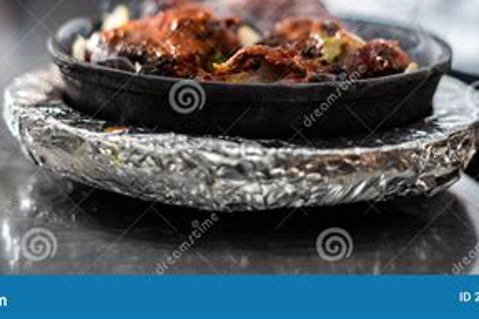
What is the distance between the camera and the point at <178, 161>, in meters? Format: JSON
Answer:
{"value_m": 0.84}
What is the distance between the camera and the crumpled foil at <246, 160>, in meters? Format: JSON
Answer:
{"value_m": 0.83}
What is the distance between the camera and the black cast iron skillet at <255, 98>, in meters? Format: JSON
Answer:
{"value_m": 0.85}
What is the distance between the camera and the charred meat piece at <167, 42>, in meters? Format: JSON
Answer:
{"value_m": 0.91}
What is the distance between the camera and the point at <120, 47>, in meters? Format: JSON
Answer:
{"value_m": 0.90}
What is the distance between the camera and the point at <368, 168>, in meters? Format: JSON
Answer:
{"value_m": 0.84}
